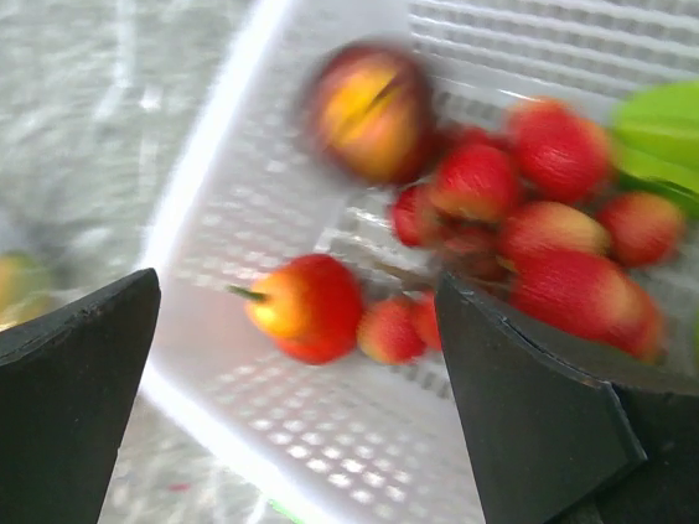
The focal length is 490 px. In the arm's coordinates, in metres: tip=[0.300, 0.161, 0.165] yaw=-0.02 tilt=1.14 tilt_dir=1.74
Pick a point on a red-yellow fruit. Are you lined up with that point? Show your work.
Red-yellow fruit: at (645, 226)
Spot straight below the gripper: (390, 305)
Gap right in the picture ~ 0.117 m
Gap up in the picture ~ 0.032 m
Picture right, in the arm's axes = (cos(yaw), sin(yaw)) = (cos(-0.02), sin(-0.02)) = (1.000, -0.020)
Picture up, in the arm's axes = (-sin(yaw), cos(yaw)) = (0.020, 1.000)
Move = gap right * picture right + gap up * picture up = 0.117 * (1.000, -0.020) + 0.032 * (0.020, 1.000) = (0.118, 0.030) m
Goal = tip + move = (0.300, 0.161) + (0.118, 0.030) = (0.418, 0.191) m
Distance to move = sqrt(0.118**2 + 0.030**2) = 0.122 m
Lined up (within 0.02 m)? 0.122 >= 0.02, so no
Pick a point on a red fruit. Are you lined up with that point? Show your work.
Red fruit: at (474, 186)
Spot straight below the gripper: (390, 305)
Gap right in the picture ~ 0.048 m
Gap up in the picture ~ 0.051 m
Picture right, in the arm's axes = (cos(yaw), sin(yaw)) = (cos(-0.02), sin(-0.02)) = (1.000, -0.020)
Picture up, in the arm's axes = (-sin(yaw), cos(yaw)) = (0.020, 1.000)
Move = gap right * picture right + gap up * picture up = 0.048 * (1.000, -0.020) + 0.051 * (0.020, 1.000) = (0.049, 0.050) m
Goal = tip + move = (0.300, 0.161) + (0.049, 0.050) = (0.349, 0.211) m
Distance to move = sqrt(0.049**2 + 0.050**2) = 0.070 m
Lined up (within 0.02 m)? 0.070 >= 0.02, so no
